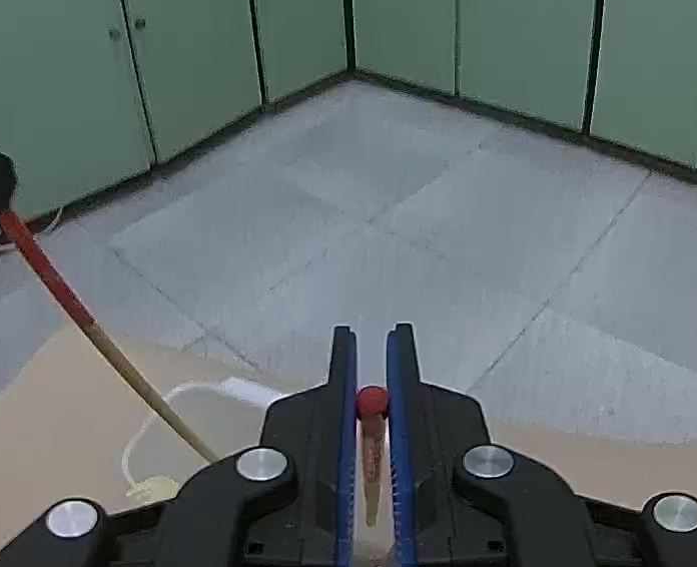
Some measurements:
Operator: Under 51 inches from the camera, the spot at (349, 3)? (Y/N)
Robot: N
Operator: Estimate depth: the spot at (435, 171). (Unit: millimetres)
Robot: 1691 millimetres
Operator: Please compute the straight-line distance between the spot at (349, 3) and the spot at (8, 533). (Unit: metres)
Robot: 2.073 metres
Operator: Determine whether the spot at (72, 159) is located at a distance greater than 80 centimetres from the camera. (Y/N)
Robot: Y
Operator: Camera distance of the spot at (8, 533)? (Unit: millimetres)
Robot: 366 millimetres
